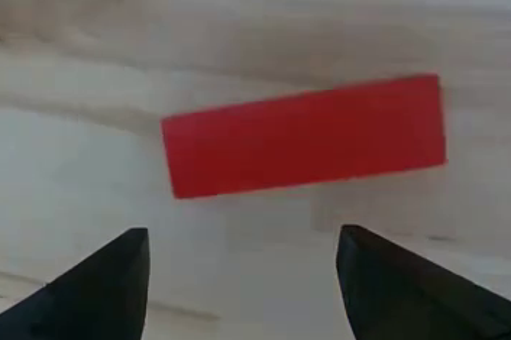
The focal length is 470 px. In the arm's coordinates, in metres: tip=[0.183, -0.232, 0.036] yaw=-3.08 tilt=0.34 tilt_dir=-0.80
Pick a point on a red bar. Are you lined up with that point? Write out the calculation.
Red bar: at (306, 135)
Where the gripper would land: (265, 204)
Error right in the picture ≈ 0.014 m
Error up in the picture ≈ 0.025 m
Picture right, in the arm's axes = (cos(yaw), sin(yaw)) = (cos(-3.08), sin(-3.08)) = (-0.998, -0.062)
Picture up, in the arm's axes = (-sin(yaw), cos(yaw)) = (0.062, -0.998)
Move = error right · picture right + error up · picture up = 0.014 · (-0.998, -0.062) + 0.025 · (0.062, -0.998) = (-0.012, -0.026) m
Goal = tip + move = (0.183, -0.232) + (-0.012, -0.026) = (0.171, -0.258) m
Length of the move = √((-0.012)² + (-0.026)²) = 0.029 m
Lined up (within 0.02 m)? 0.029 ≥ 0.02, so no
